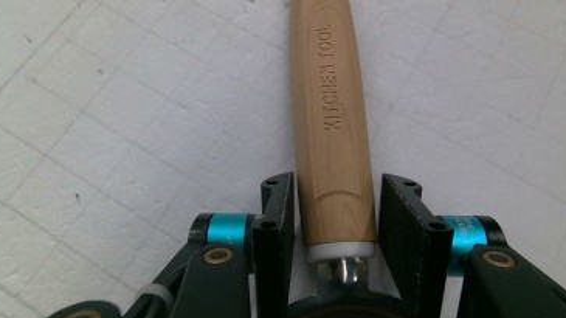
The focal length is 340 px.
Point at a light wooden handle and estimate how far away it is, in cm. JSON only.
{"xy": [334, 169], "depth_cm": 8.7}
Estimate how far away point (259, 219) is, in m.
0.073
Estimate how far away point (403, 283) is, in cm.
7.9
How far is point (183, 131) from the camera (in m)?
0.118
